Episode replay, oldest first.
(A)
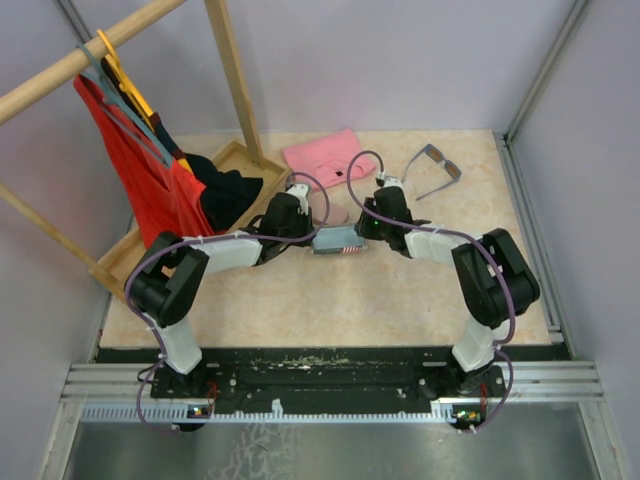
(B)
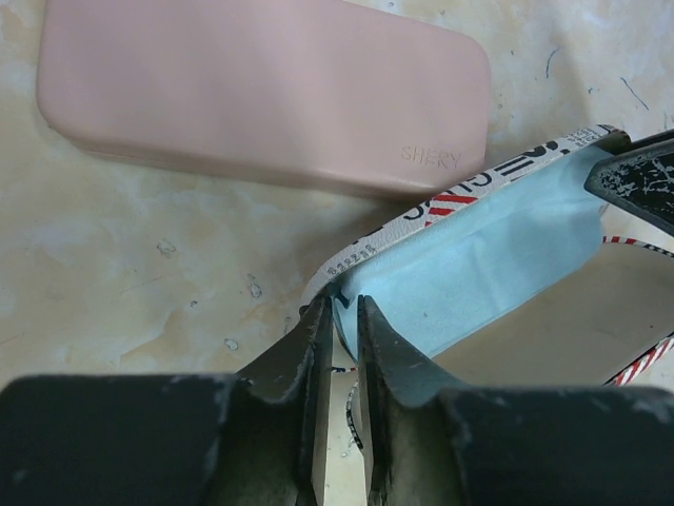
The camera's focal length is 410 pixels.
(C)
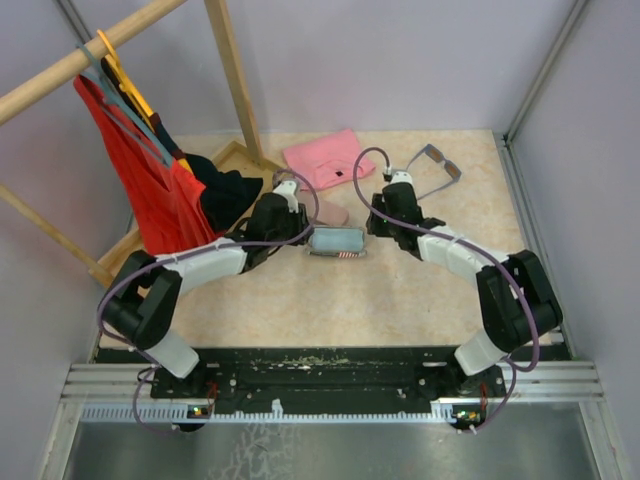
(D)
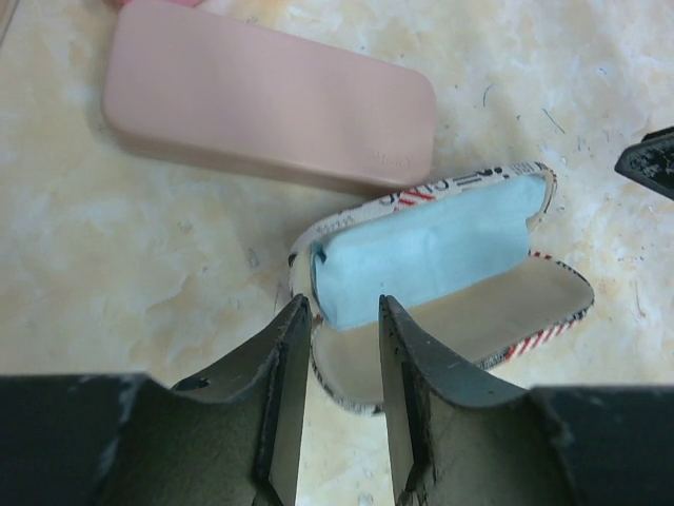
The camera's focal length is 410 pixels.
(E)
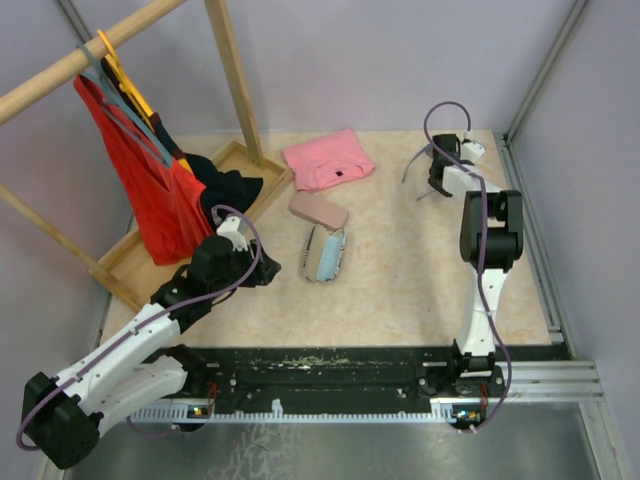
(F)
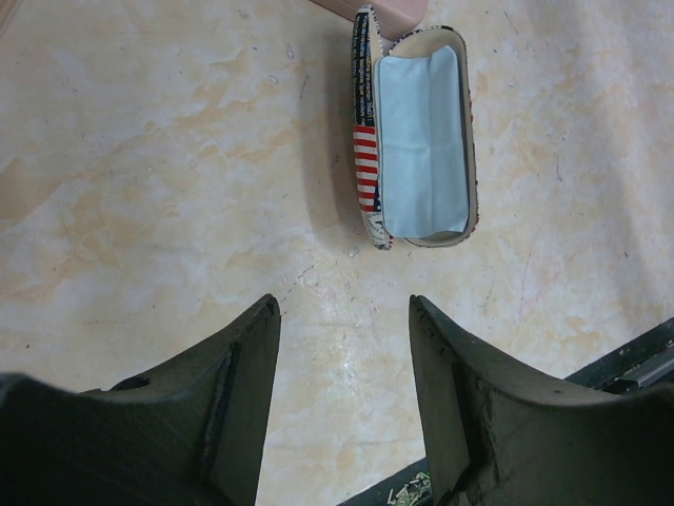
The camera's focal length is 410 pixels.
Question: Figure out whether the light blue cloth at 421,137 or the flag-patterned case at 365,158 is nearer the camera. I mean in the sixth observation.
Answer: the flag-patterned case

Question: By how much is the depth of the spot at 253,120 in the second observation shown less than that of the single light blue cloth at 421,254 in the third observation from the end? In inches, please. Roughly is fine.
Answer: 3 inches

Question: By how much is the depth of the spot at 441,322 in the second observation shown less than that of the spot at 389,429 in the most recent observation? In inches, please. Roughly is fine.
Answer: 5 inches

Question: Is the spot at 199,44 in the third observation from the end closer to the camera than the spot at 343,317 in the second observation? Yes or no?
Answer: no

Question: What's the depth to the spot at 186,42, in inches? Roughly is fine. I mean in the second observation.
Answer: 5 inches

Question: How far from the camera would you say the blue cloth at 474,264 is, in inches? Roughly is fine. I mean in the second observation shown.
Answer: 7 inches

